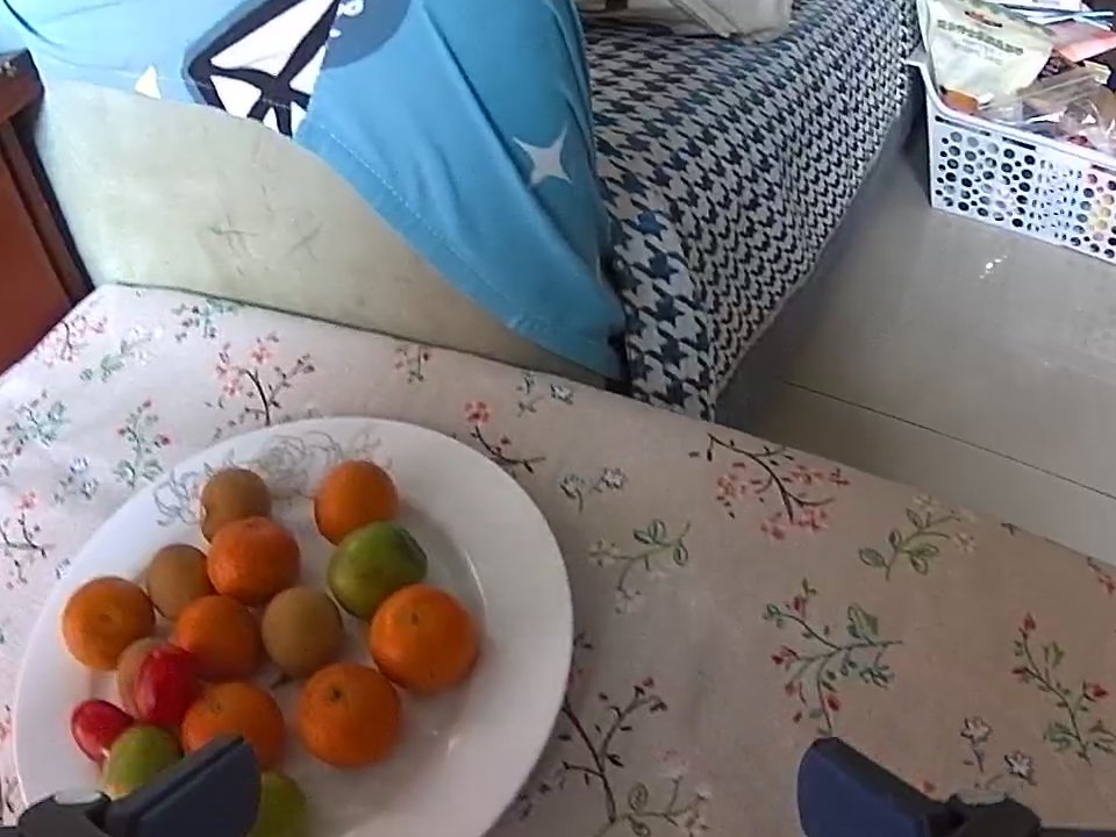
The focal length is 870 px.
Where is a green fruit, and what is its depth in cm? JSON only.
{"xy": [380, 555], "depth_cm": 27.2}
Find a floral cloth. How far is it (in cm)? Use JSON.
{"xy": [762, 596], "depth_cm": 27.7}
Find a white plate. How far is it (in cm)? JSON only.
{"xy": [394, 823], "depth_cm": 23.7}
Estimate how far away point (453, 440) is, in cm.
32.0
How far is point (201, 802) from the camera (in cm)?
10.6
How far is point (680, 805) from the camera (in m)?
0.241
